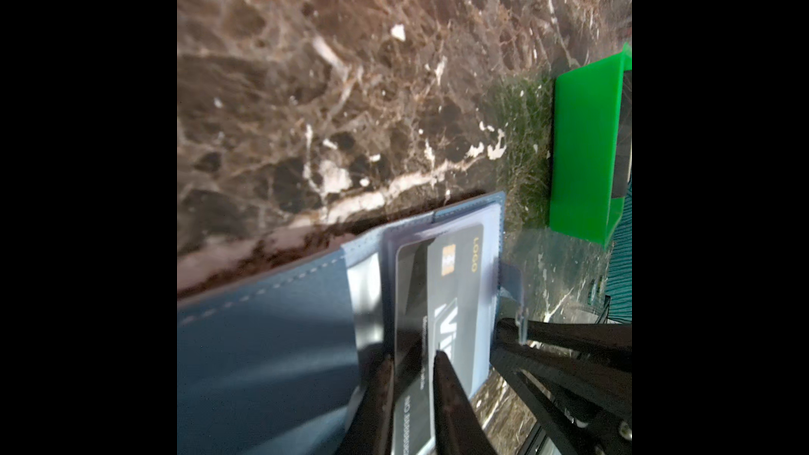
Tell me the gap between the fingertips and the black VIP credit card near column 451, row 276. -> 3.6cm
